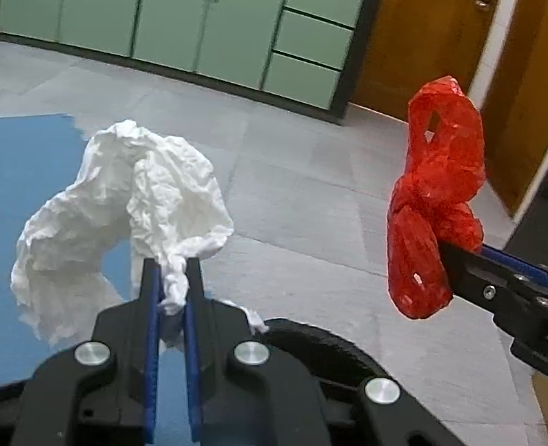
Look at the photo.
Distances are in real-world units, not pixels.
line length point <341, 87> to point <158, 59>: 3 ft
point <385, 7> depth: 8 ft
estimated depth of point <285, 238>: 4 ft
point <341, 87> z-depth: 7 ft
